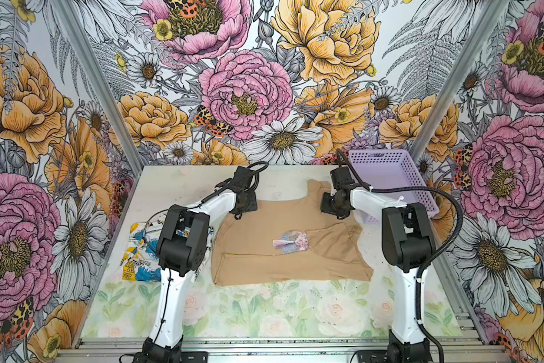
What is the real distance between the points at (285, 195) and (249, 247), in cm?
28.0
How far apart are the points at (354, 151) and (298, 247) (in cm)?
51.3
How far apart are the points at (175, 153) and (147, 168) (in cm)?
14.9
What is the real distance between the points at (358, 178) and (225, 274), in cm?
51.5
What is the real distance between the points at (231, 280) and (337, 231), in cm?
41.1
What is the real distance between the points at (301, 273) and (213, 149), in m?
0.63
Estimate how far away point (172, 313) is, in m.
0.63
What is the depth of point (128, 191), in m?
1.20
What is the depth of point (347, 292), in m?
0.89
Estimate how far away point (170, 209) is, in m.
0.62
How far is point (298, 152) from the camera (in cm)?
122.9
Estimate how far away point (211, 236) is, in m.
1.00
